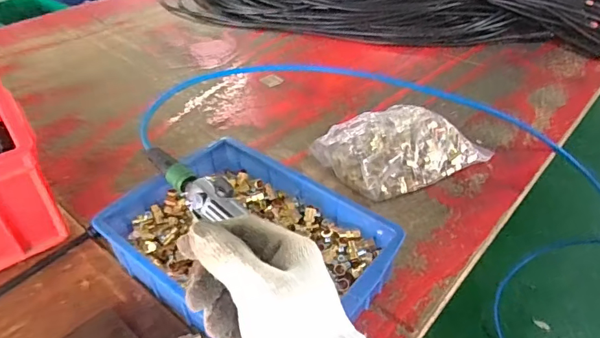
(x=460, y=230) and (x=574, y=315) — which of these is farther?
(x=574, y=315)

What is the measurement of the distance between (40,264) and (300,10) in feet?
2.819

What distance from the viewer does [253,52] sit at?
1045 millimetres

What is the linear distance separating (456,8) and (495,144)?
0.540 meters

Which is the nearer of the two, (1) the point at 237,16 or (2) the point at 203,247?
(2) the point at 203,247

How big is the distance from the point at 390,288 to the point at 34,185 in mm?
425

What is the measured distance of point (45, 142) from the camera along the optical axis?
0.761 meters

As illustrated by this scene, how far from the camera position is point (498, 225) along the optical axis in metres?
0.586

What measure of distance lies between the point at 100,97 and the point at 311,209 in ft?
1.842

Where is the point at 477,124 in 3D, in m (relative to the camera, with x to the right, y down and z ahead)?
(0.308, -0.077, 0.771)

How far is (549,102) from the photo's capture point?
0.831 m

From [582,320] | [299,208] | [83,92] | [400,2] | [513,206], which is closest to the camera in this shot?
[299,208]

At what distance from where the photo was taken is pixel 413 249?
1.838ft

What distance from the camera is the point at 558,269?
4.623 ft

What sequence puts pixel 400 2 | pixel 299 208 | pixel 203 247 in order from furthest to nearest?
1. pixel 400 2
2. pixel 299 208
3. pixel 203 247

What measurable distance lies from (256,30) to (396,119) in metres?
0.569

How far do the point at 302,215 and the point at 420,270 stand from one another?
0.512 feet

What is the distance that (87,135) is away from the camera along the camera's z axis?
0.771 meters

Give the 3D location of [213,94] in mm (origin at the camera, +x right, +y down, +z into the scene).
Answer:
(-166, -144, 881)

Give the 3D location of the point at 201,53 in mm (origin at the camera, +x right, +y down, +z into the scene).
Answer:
(-224, -263, 1042)

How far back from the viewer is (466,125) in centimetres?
77.2

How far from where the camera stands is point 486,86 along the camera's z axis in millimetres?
883

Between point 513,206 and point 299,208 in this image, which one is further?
point 513,206
